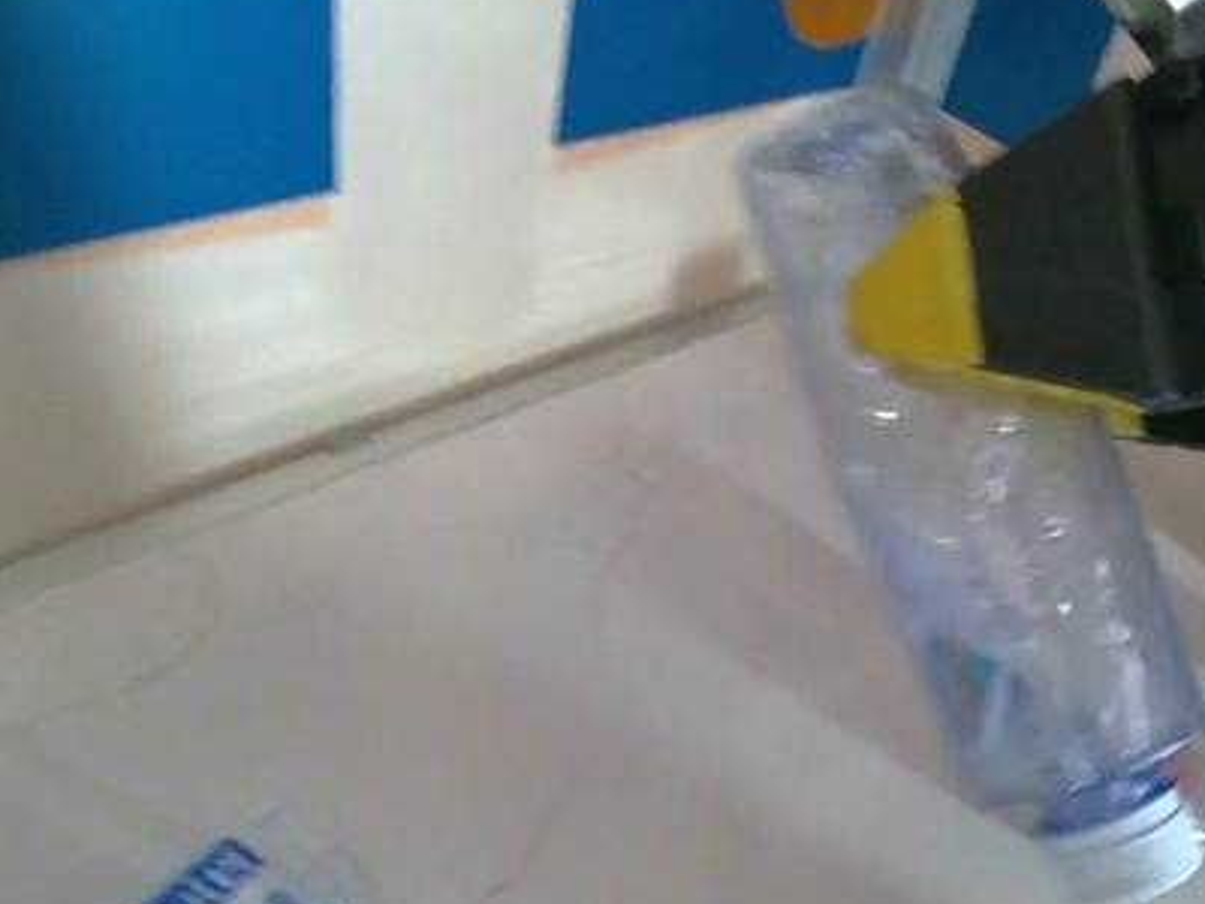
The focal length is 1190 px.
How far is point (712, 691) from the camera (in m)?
0.544
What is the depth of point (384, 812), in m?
0.461
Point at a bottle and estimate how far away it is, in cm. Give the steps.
Pixel: (992, 504)
Opposite edges: (821, 105), (1158, 892)
Span in pixels = sqrt((1158 - 821)**2 + (892 - 105)**2) = 856 px
True span ~ 18.6 cm
Distance = focal length * true span / span in pixels = 1190 * 18.6 / 856 = 25.9 cm
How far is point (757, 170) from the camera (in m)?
0.268
